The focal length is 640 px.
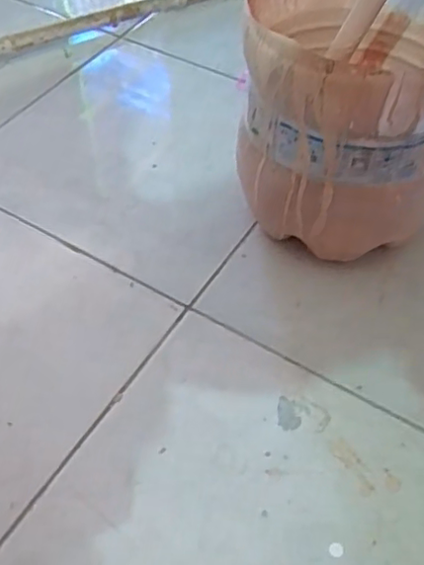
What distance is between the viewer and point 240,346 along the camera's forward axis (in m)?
0.687

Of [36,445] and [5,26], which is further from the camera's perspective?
[5,26]

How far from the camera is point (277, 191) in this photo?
67.9cm

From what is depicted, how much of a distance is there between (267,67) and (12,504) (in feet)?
1.515

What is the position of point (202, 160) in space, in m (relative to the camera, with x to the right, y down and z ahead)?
(-0.013, -0.165, 0.858)

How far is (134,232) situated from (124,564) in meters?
0.383

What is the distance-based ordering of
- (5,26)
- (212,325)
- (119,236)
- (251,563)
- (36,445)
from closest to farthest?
(251,563) < (36,445) < (212,325) < (119,236) < (5,26)

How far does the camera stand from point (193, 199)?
31.93 inches

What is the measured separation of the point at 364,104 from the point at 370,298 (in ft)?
0.819

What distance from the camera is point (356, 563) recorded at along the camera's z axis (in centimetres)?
55.0

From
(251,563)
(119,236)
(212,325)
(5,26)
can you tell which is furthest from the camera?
(5,26)

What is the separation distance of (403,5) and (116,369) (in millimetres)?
518

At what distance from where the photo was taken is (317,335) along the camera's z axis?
2.258ft

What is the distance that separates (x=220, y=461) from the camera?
607 millimetres

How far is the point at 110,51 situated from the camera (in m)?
1.002

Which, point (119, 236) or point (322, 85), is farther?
point (119, 236)

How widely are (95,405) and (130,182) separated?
1.067ft

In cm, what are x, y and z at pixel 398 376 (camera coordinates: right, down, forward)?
(19.4, 9.8, 66.6)

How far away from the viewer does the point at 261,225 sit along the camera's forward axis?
749 millimetres

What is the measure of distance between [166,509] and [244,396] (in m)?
0.133

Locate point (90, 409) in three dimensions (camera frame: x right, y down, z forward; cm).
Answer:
(-12.1, 12.6, 64.1)

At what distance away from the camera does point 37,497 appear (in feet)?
1.918

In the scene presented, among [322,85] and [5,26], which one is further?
[5,26]
